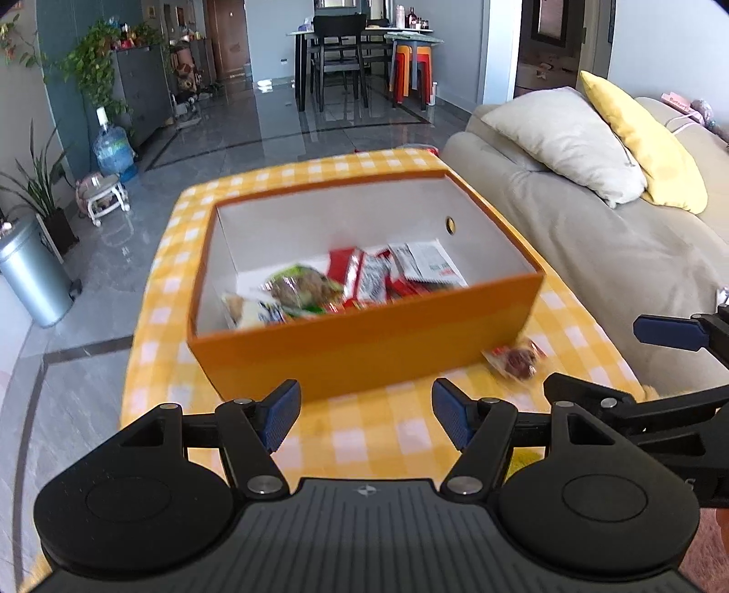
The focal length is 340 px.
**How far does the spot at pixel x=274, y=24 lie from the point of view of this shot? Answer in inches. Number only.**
126.2

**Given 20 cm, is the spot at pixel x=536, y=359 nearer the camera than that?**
No.

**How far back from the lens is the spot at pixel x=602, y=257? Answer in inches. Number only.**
20.4

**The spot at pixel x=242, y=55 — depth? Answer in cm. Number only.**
415.1

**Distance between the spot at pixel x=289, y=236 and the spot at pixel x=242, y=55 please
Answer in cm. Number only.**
575.6

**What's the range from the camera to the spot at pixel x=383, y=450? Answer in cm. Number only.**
28.1

